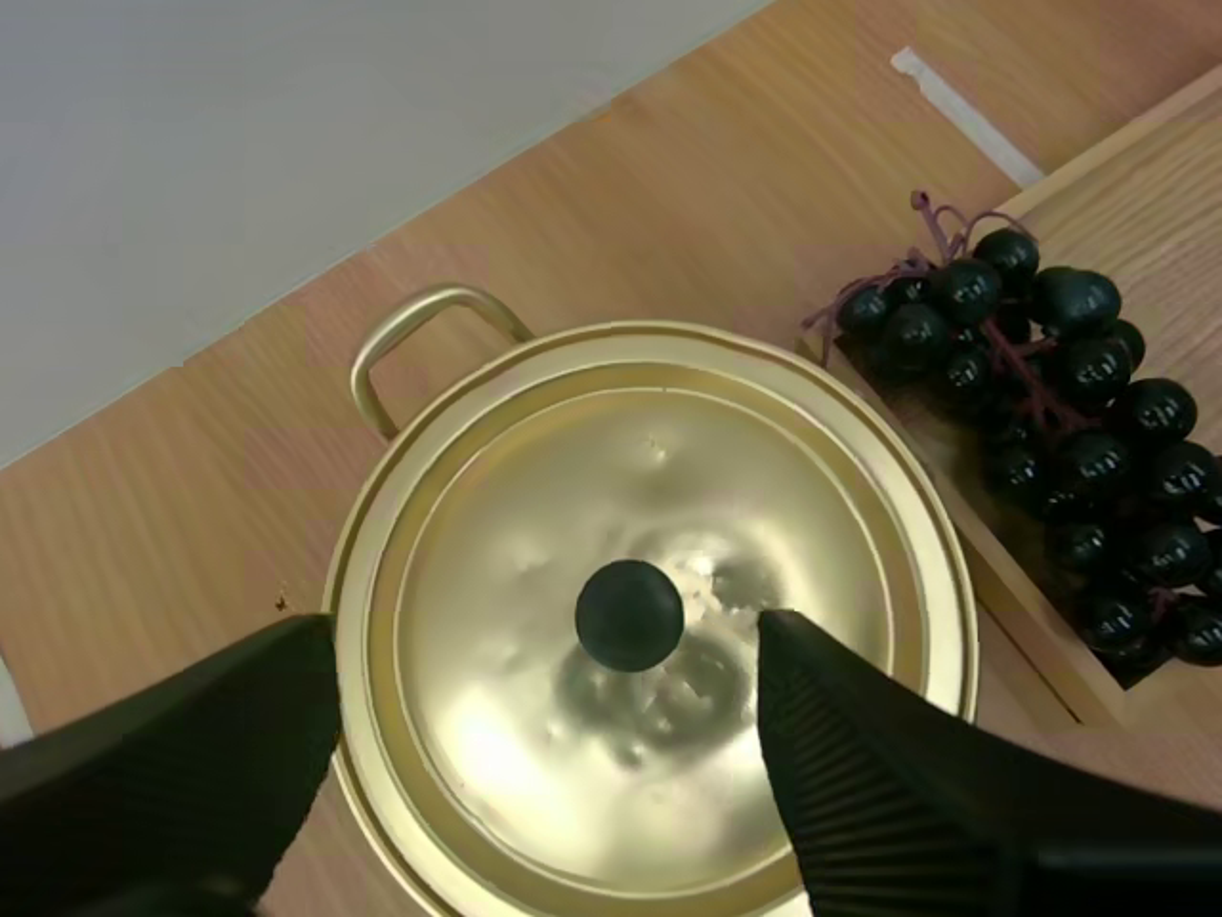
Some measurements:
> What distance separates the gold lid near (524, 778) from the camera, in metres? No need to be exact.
Roughly 0.19 m from the viewpoint.
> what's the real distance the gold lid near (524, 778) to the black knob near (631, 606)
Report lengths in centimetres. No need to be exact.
Estimated: 6 cm.
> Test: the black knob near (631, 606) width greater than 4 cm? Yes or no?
no
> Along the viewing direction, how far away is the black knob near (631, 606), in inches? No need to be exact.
Roughly 7 in.
